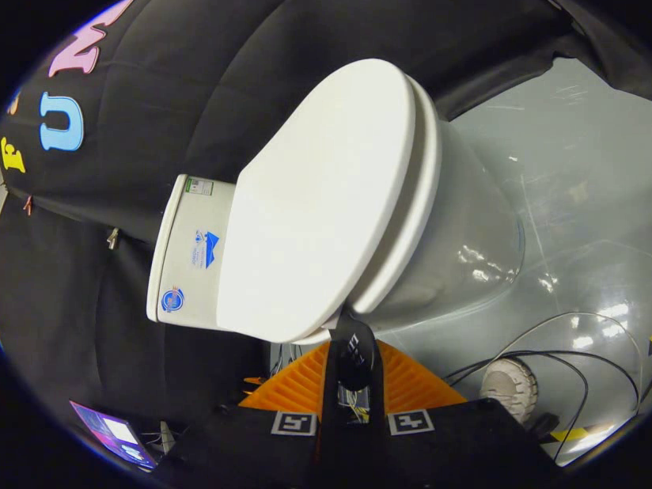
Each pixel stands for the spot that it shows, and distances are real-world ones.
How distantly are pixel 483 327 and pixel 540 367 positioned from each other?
129mm

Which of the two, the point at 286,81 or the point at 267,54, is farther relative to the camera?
the point at 286,81

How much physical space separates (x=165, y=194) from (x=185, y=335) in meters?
0.762

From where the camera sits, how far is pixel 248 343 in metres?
1.305

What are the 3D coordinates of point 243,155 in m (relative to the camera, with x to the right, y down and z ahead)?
(-0.257, -0.306, 0.720)

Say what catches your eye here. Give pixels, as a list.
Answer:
- seat (412, 209)

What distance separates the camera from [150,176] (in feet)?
2.540

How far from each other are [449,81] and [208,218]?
0.644 metres

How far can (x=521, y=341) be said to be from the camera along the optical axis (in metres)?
0.264

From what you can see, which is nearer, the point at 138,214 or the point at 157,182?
the point at 157,182

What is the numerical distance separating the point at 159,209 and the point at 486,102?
127.1 centimetres

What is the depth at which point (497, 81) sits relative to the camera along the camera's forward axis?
36.1 centimetres

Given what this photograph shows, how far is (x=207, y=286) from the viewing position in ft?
1.528

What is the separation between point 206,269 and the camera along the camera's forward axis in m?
0.473

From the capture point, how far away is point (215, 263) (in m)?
0.481

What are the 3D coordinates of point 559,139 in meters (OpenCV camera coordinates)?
(0.366, -0.195, 0.251)

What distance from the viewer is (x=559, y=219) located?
25.8cm

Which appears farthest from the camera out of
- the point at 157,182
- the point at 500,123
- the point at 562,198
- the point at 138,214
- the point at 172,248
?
the point at 138,214
